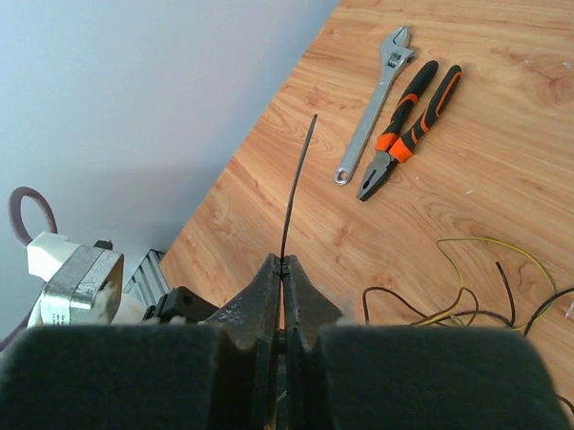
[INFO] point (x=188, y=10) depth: 59.2cm
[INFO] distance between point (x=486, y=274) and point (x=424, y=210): 9.8cm
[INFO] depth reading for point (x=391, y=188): 46.5cm
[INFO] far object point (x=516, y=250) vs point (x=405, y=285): Point (x=405, y=285)
